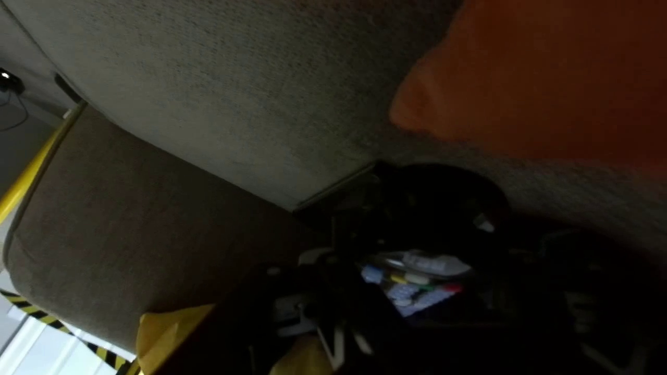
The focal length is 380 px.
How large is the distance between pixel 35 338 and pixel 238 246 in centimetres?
238.7

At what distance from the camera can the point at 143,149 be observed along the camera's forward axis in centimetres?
52.8

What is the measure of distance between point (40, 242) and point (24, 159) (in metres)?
2.584

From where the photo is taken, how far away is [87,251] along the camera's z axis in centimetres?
51.3

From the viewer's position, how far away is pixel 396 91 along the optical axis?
0.167m

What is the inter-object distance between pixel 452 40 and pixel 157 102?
0.847 ft

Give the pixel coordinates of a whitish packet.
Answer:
[435,264]

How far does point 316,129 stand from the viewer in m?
0.232

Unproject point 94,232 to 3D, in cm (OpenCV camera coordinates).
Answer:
(-32.6, 5.7, 51.4)

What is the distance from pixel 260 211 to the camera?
1.797 feet

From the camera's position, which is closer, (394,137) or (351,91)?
(351,91)

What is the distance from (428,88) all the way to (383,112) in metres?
0.045

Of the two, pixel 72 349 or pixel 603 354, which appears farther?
pixel 72 349

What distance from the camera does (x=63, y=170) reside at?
51.6cm

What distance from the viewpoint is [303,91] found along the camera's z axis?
0.653ft

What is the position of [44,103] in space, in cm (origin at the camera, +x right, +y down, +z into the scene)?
(-192.7, -57.2, 251.7)

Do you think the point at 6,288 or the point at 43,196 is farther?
the point at 6,288

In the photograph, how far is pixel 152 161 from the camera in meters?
0.528
